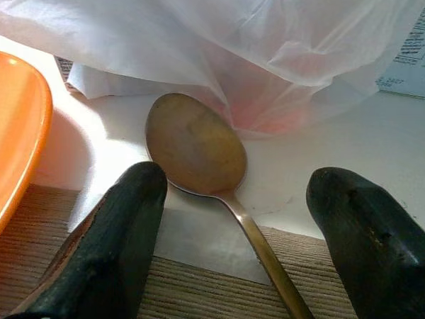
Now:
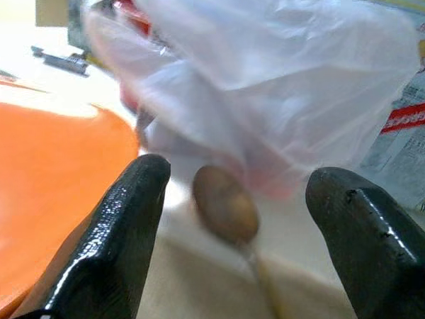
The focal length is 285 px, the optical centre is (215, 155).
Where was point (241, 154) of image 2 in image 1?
[212, 82]
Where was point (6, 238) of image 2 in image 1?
out of view
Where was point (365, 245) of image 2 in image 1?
on the gripper
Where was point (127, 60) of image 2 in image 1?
out of view
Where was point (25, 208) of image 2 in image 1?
out of view
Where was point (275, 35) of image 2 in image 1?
out of view
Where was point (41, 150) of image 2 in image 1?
out of view
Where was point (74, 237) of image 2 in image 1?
on the gripper
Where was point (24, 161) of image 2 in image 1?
out of view
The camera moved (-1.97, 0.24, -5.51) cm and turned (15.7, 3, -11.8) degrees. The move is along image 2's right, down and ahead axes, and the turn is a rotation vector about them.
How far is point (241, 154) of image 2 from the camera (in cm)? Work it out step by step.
Match in image 1: (212, 82)
Lens distortion: small
With the camera's turn undone = (212, 82) rotated by (-15.7, -3, 11.8) degrees = (204, 160)
Shift in x = 204 - 241 = -37 px
Pixels from centre = 204 - 215 = -11 px
Depth = (focal length * move right - pixels from centre * move ahead) / shift = (285 * (-1.97) - (-11) * (-5.51)) / (-37) = (-561.45 - 60.61) / (-37) = -622.06 / (-37) = 16.8 cm
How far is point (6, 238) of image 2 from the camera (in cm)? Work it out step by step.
Match in image 1: out of view, so can't triangulate
Depth by eye ≈ 10.9 cm
